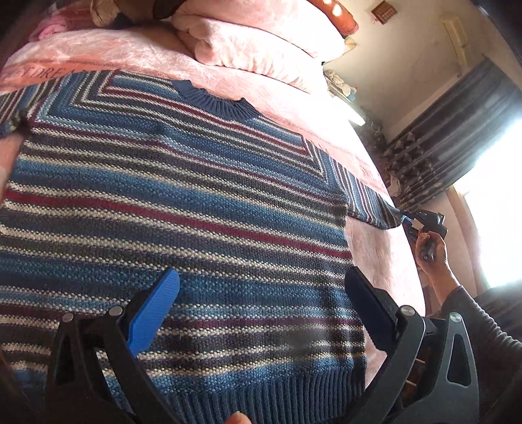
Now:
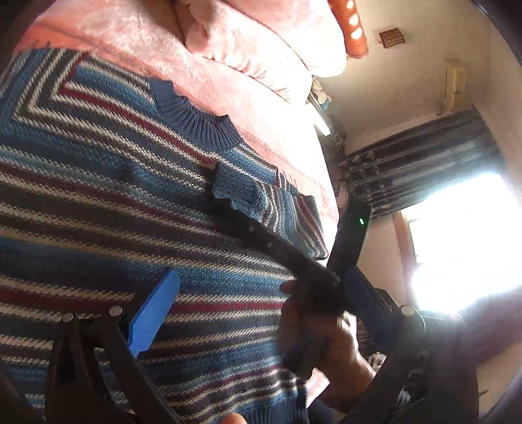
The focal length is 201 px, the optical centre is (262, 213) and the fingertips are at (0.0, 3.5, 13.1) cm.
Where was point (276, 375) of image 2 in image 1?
[323, 333]
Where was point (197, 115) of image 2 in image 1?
[215, 98]
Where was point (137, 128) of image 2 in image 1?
[165, 106]
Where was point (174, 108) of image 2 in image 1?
[194, 95]
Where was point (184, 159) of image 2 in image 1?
[207, 124]
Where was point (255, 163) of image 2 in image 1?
[277, 130]
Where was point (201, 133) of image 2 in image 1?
[221, 109]
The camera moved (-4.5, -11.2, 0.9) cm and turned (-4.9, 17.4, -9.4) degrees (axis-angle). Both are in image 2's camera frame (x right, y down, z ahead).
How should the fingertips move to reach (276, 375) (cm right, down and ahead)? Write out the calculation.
Same point in image 1: (323, 333)
Lens distortion: too large to triangulate
Depth by eye ≈ 21.5 cm
Right of the camera ≈ 2.0 cm
Down from the camera ≈ 22.9 cm
Offset = (right, down, depth) - fingertips = (2.0, 22.9, 21.5) - (0.0, 3.5, 13.1) = (2.0, 19.4, 8.4) cm
Between the fingers? no
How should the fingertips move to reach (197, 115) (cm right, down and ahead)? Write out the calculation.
Same point in image 1: (215, 98)
Lens distortion: too large to triangulate
Depth by eye ≈ 24.7 cm
Right of the camera ≈ -9.1 cm
Down from the camera ≈ -13.7 cm
Offset = (right, down, depth) - fingertips = (-9.1, -13.7, 24.7) - (0.0, 3.5, 13.1) = (-9.1, -17.2, 11.6) cm
Between the fingers? no
